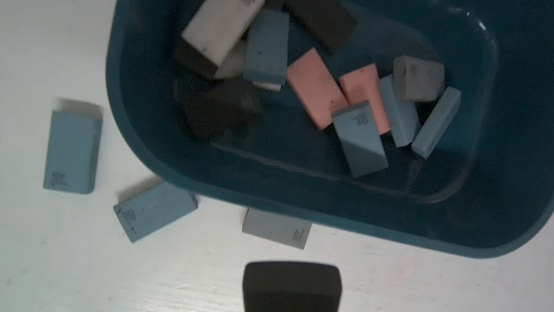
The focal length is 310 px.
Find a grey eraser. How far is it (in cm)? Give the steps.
Pixel: (75, 130)
Endpoints: (68, 191), (77, 114)
Span in pixels = √((77 − 68)² + (191 − 114)²) = 78 px
True span ≈ 4.3 cm
Depth = focal length × true span / span in pixels = 310 × 4.3 / 78 = 17.1 cm
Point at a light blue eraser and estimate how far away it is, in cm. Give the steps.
Pixel: (443, 113)
Endpoints: (417, 154), (458, 90)
Span in pixels = √((458 − 417)² + (154 − 90)²) = 76 px
True span ≈ 4.8 cm
Depth = focal length × true span / span in pixels = 310 × 4.8 / 76 = 19.6 cm
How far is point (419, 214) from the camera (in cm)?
20.0
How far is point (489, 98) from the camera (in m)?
0.227
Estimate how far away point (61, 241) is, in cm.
19.5
